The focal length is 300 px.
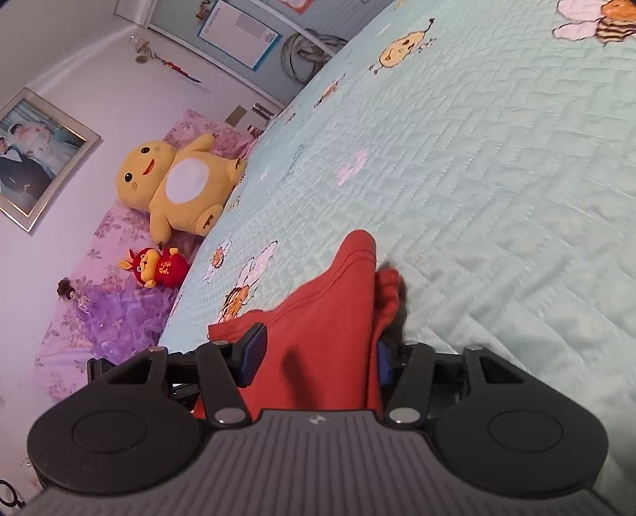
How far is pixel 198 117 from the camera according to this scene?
5.193ft

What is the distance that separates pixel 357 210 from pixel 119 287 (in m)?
1.212

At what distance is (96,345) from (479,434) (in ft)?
4.418

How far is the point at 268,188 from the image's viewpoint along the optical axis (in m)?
0.584

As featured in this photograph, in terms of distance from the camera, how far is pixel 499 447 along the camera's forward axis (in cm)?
4.4

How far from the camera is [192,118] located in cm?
156.0

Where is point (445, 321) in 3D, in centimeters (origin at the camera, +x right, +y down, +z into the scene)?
(5.4, 2.6, 11.7)

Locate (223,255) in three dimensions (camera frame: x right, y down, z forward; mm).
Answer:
(-212, -11, 638)

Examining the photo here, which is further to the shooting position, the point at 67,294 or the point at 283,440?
the point at 67,294

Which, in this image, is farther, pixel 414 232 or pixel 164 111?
pixel 164 111

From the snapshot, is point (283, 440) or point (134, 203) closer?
point (283, 440)

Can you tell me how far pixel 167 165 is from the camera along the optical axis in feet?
3.863

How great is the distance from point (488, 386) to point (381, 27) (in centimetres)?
85.2

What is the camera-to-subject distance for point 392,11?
2.082 feet

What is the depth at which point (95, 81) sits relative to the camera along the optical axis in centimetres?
132.5

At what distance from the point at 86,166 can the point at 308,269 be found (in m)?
1.744

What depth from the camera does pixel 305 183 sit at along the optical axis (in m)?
0.393
